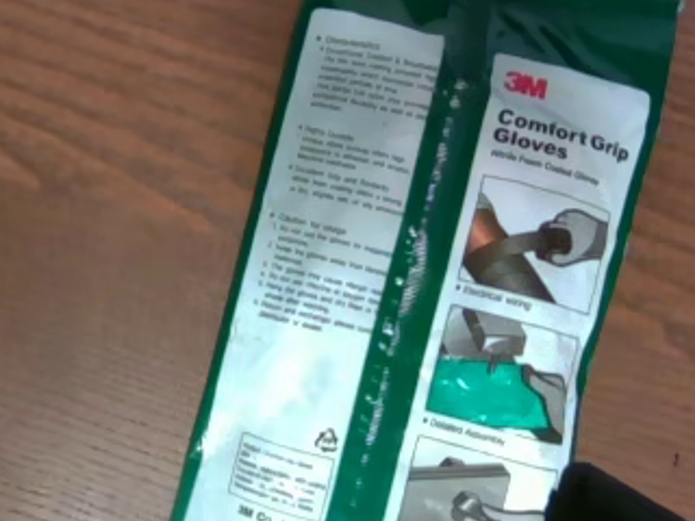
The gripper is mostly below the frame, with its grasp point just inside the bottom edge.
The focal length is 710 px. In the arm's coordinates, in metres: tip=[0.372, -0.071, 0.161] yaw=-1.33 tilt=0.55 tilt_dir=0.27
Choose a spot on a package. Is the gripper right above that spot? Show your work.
Package: at (483, 53)
Where the gripper would land: (255, 389)
Error right in the picture ≈ 0.083 m
Error up in the picture ≈ 0.123 m
Picture right, in the arm's axes = (cos(yaw), sin(yaw)) = (cos(-1.33), sin(-1.33)) = (0.238, -0.971)
Picture up, in the arm's axes = (-sin(yaw), cos(yaw)) = (0.971, 0.238)
Move = error right · picture right + error up · picture up = 0.083 · (0.238, -0.971) + 0.123 · (0.971, 0.238) = (0.139, -0.051) m
Goal = tip + move = (0.372, -0.071) + (0.139, -0.051) = (0.511, -0.122) m
Distance to move = √(0.139² + (-0.051)²) = 0.148 m
Lined up (within 0.02 m)? 0.148 ≥ 0.02, so no
